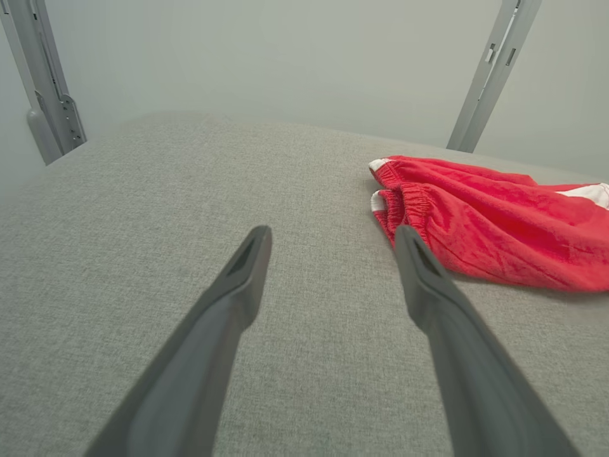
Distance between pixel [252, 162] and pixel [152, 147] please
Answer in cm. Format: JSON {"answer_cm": 12.1}
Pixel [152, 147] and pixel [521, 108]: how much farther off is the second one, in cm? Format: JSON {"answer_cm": 31.7}
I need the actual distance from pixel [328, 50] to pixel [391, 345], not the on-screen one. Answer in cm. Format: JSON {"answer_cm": 65.4}
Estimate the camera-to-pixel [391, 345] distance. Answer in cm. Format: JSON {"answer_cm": 19.6}
